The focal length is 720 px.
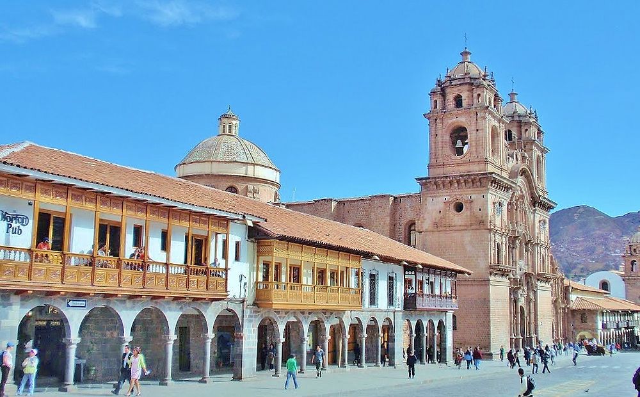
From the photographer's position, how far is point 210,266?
24.5 metres

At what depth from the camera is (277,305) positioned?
87.7 ft

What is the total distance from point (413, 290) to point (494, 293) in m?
11.1

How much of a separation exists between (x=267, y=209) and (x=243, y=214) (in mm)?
5937

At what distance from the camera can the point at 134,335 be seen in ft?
83.9

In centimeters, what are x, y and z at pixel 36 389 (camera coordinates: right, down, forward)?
(-796, 535, 2025)

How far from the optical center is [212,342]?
29.3 m

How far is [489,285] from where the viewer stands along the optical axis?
155ft

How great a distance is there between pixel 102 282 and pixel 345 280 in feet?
44.3

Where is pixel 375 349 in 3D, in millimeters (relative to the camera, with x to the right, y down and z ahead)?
(2823, 7718, 36844)

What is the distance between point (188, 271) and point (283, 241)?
492 cm

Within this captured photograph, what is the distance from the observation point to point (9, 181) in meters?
18.2

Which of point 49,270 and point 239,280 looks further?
point 239,280

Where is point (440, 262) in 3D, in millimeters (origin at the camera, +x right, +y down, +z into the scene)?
(7096, 3783, 42500)

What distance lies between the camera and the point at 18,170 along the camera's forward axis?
58.7 ft

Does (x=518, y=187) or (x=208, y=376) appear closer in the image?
(x=208, y=376)

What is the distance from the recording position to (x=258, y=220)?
2664 centimetres

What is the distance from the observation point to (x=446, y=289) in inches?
1716

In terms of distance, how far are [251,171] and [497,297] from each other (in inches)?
741

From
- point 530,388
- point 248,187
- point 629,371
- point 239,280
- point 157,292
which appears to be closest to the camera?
point 530,388

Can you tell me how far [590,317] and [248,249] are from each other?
55599 mm

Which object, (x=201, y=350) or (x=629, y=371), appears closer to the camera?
(x=201, y=350)

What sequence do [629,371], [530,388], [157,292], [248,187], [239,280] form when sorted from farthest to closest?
[248,187] > [629,371] > [239,280] > [157,292] > [530,388]
